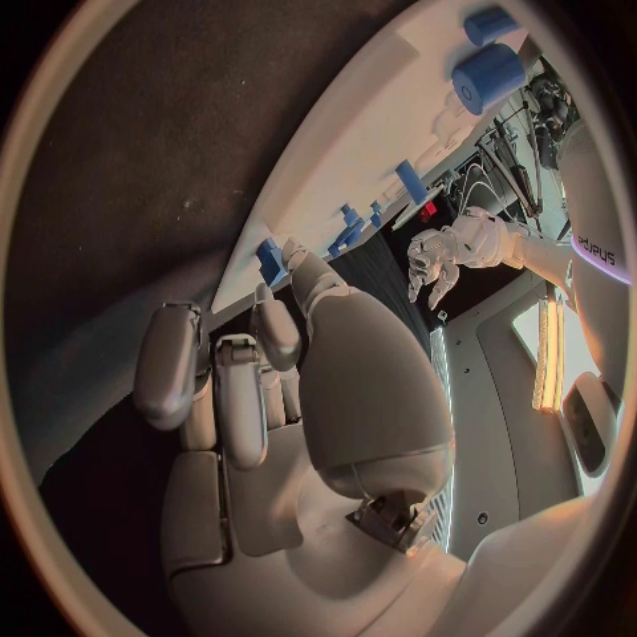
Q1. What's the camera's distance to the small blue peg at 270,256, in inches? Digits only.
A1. 5.0

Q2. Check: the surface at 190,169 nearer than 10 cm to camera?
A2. yes

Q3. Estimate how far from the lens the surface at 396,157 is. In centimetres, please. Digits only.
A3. 11.6

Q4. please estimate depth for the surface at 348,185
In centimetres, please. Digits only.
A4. 11.2

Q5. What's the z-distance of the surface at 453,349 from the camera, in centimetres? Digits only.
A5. 210.4

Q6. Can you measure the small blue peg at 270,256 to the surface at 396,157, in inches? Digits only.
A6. 4.8

